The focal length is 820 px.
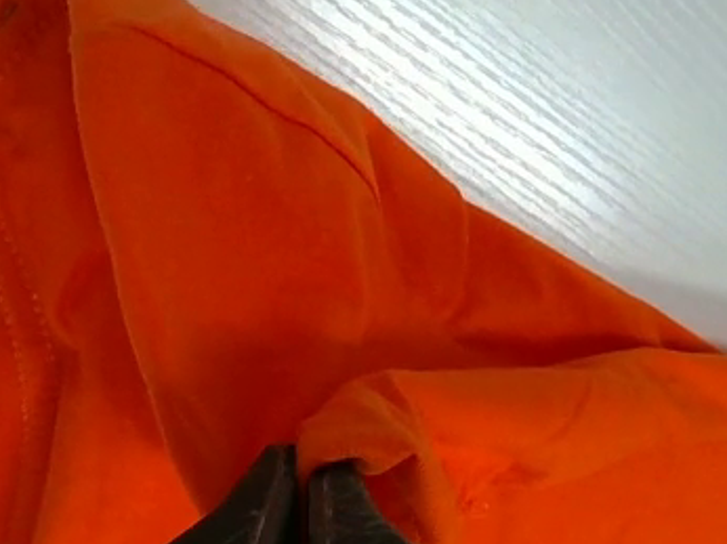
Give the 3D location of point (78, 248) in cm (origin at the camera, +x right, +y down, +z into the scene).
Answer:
(-7.6, -0.6, 21.9)

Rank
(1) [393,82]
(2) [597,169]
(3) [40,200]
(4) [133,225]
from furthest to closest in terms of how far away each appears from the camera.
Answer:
(2) [597,169] → (1) [393,82] → (3) [40,200] → (4) [133,225]

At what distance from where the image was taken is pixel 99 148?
0.192 metres

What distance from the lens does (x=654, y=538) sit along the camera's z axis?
0.315 meters

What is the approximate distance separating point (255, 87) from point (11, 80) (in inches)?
2.41

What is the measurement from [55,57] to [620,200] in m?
0.176

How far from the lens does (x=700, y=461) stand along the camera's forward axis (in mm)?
308

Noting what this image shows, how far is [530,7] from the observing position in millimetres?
248

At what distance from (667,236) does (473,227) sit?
7.6 cm

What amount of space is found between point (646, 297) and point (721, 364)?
0.117 feet

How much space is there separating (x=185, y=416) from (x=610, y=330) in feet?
0.490

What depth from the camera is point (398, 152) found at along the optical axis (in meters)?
0.235

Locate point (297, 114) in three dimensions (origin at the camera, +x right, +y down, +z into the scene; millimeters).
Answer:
(-17, -39, 212)

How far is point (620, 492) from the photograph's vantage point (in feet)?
0.991

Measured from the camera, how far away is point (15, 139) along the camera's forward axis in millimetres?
211

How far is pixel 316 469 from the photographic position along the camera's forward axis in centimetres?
12.8

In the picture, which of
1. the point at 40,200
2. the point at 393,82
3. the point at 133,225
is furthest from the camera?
the point at 393,82

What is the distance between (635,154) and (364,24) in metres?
0.099

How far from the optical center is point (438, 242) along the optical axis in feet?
0.809

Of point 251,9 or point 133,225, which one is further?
point 251,9

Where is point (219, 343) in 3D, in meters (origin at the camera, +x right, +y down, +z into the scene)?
(-0.035, 0.018, 0.201)

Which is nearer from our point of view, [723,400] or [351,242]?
[351,242]

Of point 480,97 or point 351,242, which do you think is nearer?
point 351,242
